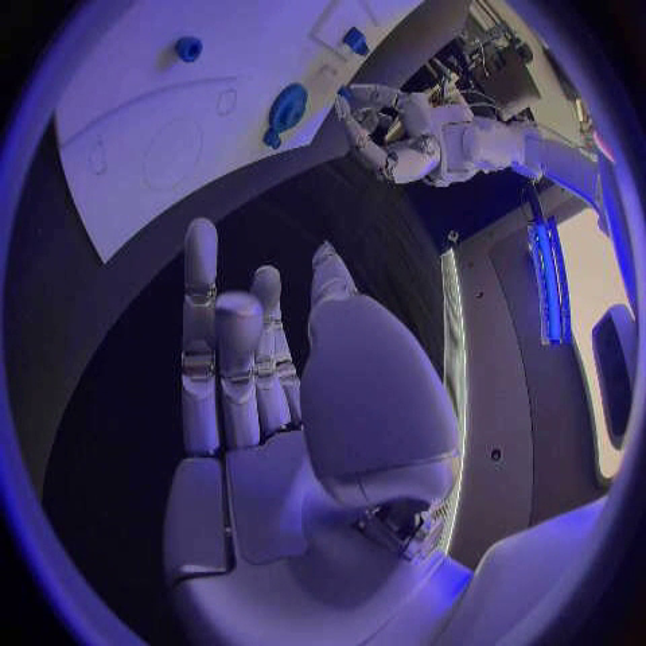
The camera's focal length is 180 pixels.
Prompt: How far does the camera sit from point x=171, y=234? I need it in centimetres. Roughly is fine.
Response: 19 cm

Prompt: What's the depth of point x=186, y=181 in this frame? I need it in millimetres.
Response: 138 mm

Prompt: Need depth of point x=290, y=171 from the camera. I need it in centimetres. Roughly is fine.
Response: 37 cm

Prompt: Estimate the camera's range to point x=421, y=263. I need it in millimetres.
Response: 1848 mm

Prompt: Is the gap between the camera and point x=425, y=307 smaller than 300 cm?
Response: Yes

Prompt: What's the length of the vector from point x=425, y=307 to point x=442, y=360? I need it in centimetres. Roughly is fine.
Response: 53 cm

